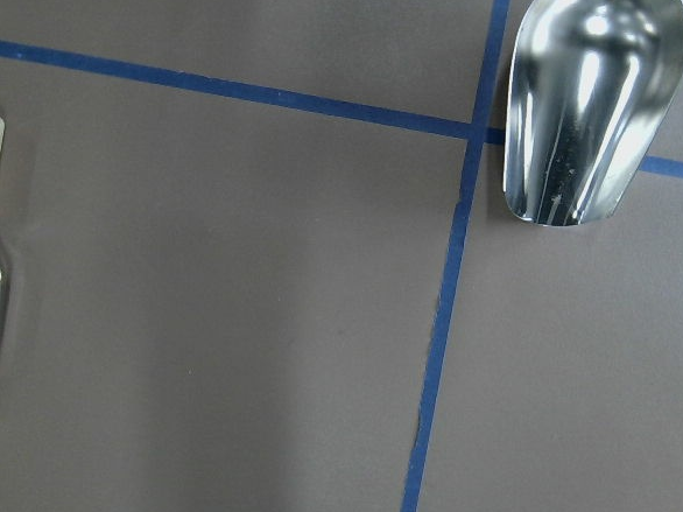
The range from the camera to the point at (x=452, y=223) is 33.9 centimeters.
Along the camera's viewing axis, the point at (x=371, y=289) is 34.1 centimeters out.
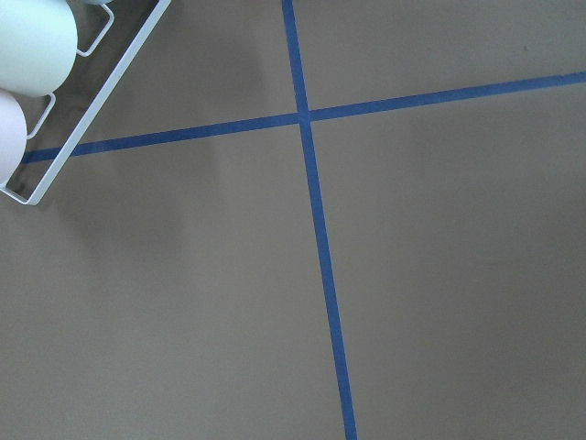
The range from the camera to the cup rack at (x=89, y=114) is 37.2 centimeters.
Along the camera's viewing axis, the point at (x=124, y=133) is 37.5 centimeters out.
